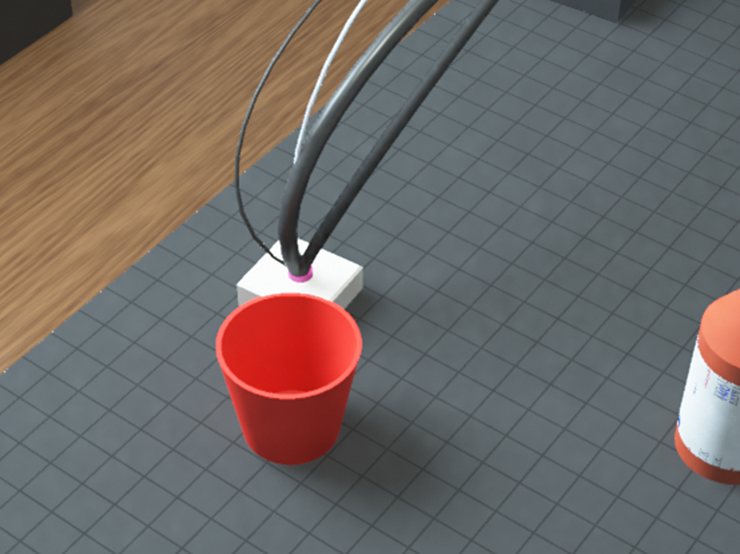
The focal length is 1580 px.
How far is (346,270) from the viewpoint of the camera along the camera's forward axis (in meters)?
1.128

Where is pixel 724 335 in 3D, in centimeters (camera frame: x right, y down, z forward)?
(21.4, 3.6, 95.9)

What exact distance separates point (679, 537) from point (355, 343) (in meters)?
0.237

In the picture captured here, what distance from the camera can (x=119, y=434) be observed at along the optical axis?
41.34 inches

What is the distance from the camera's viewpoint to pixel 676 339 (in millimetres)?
1119

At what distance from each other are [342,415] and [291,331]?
0.066 meters

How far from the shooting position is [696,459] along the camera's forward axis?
102.8 centimetres

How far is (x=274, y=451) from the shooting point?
1.023 meters

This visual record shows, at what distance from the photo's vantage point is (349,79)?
1.056m

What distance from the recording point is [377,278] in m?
1.159

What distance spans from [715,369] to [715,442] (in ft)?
0.202

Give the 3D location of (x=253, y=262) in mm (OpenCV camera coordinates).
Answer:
(-86, -11, 1169)

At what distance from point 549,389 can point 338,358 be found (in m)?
0.153

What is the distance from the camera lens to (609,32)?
1.378m
